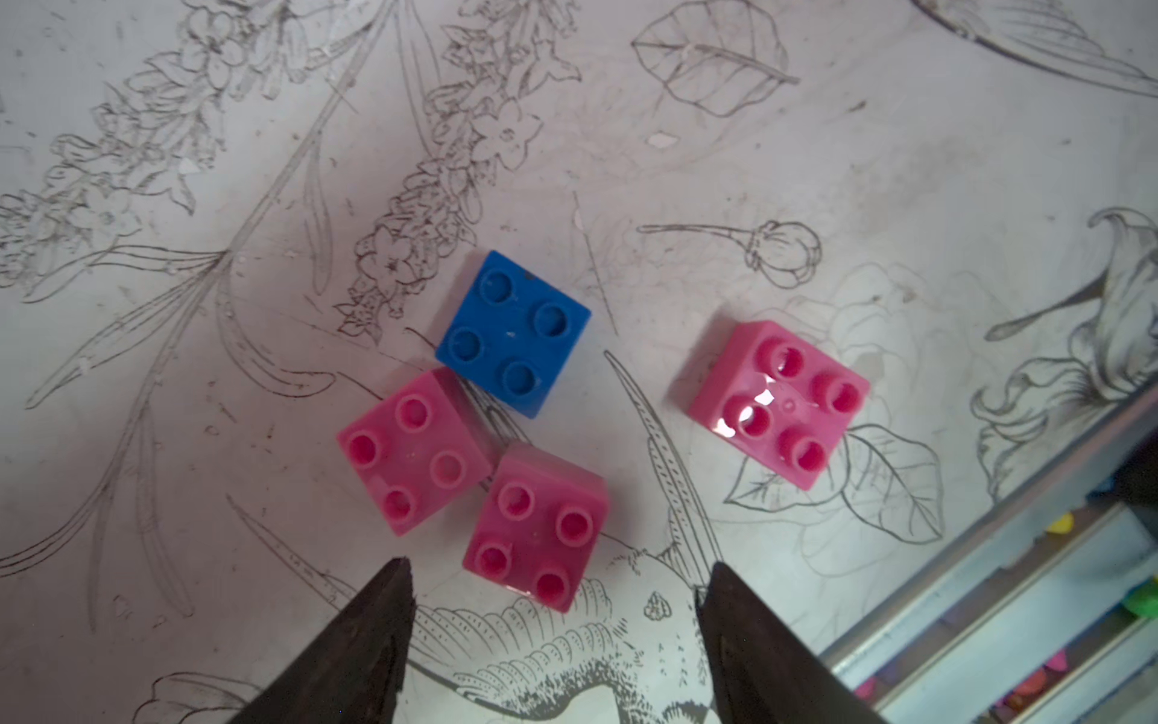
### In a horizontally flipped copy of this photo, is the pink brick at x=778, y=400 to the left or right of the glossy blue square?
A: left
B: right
A

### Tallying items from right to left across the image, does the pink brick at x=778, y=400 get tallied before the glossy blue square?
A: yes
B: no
A

